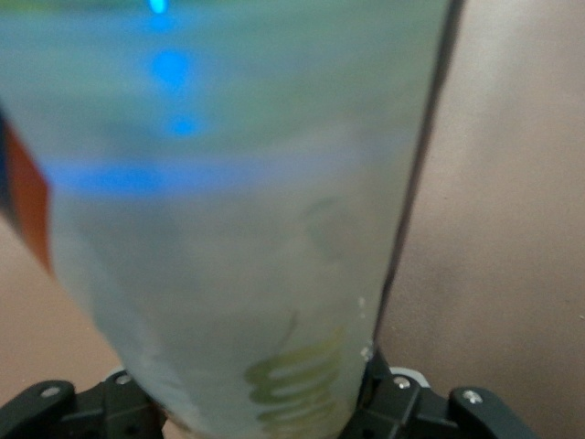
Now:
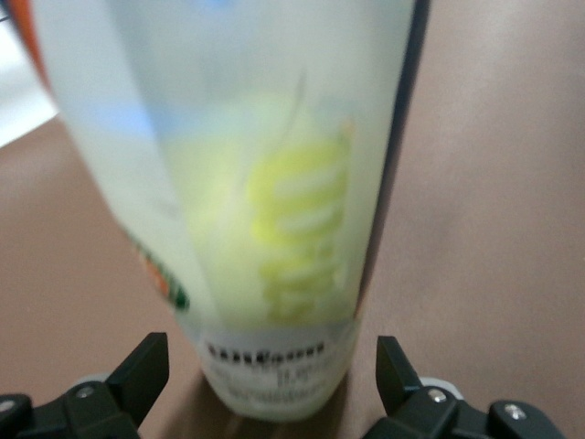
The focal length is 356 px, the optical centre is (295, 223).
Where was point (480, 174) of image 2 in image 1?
[474, 221]
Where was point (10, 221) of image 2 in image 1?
[7, 286]
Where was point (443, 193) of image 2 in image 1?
[437, 244]
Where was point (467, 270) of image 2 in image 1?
[462, 332]
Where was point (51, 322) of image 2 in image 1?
hidden
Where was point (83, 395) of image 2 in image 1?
on the gripper
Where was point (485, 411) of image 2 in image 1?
on the gripper
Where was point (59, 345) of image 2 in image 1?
hidden
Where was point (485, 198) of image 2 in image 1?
[480, 248]
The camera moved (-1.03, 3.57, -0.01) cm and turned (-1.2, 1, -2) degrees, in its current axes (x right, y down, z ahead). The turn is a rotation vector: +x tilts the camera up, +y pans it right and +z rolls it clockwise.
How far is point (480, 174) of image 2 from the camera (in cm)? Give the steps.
Same point in image 1: (474, 221)
Lens distortion: small
Corrected for the turn = (474, 221) rotated by (1.2, -1, 2) degrees = (466, 220)
Shift in y = 220 − 174 = 46 px
Pixels from centre = 220 − 223 = -3 px
Depth = (focal length × move down − pixels from centre × move ahead) ÷ shift = (356 × 3.57 − (-3) × (-0.01)) ÷ 46 = (1270.92 − 0.03) ÷ 46 = 1270.89 ÷ 46 = 27.6 cm
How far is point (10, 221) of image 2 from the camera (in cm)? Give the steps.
Same point in image 1: (7, 286)
Lens distortion: small
Corrected for the turn = (7, 286) rotated by (1.2, -1, 2) degrees = (-4, 269)
Shift in y = 269 − 221 = 48 px
Pixels from centre = 269 − 223 = 46 px
Depth = (focal length × move down − pixels from centre × move ahead) ÷ shift = (356 × 3.57 − 46 × (-0.01)) ÷ 48 = (1270.92 − (-0.46)) ÷ 48 = 1271.38 ÷ 48 = 26.5 cm
